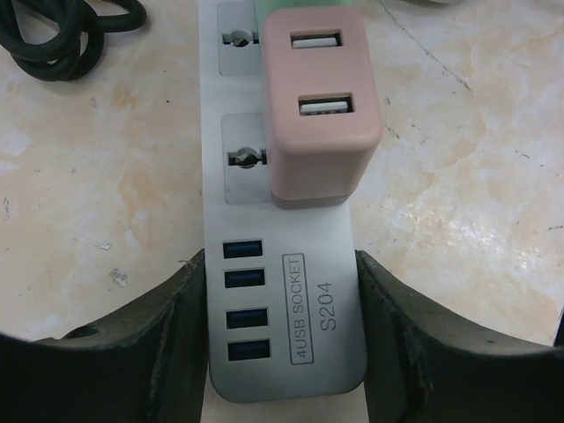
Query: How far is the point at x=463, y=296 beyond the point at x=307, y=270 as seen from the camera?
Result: 0.025 meters
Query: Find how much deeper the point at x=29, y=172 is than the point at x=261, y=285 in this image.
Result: 0.055 meters
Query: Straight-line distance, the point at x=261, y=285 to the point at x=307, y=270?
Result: 0.015 meters
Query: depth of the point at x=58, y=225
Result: 0.167 meters
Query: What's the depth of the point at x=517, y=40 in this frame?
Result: 0.172 meters
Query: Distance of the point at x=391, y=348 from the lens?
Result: 0.095 meters
